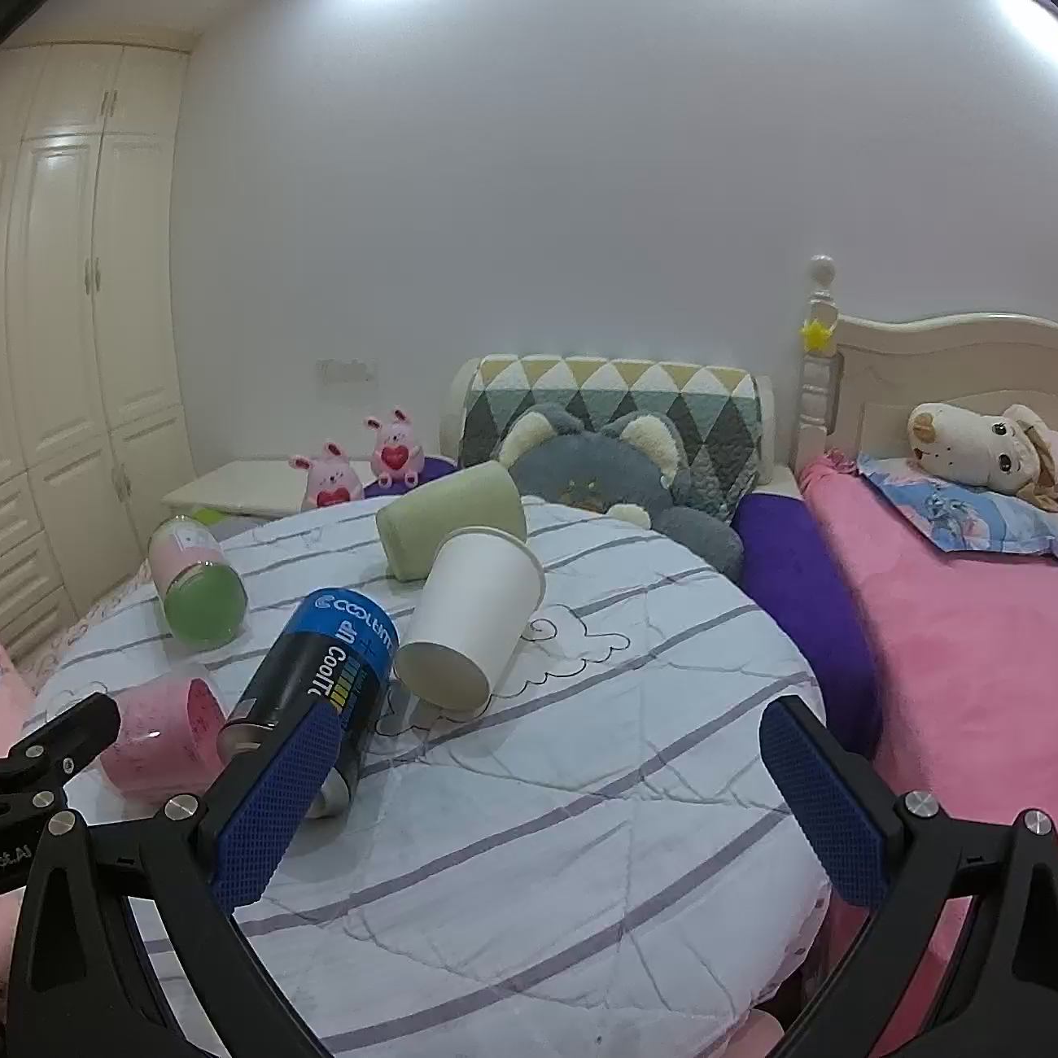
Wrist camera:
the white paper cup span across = 56 millimetres
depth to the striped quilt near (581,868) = 170 millimetres
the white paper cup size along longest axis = 104 millimetres
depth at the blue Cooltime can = 220 millimetres
